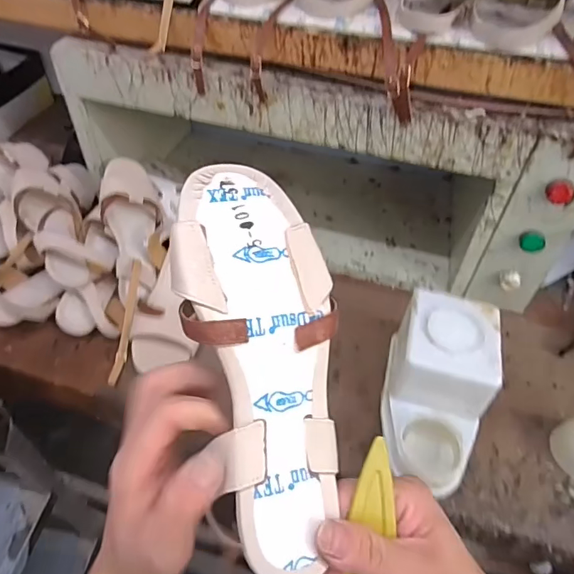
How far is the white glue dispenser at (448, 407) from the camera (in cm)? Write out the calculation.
Edges: (472, 301), (398, 475)
True size: about 21.2 cm
Size in the image = sqrt((472 - 398)^2 + (475 - 301)^2) = 189 px
Focal length: about 470 px
Depth = focal length * true size / size in the image = 470 * 21.2 / 189 = 52.7 cm
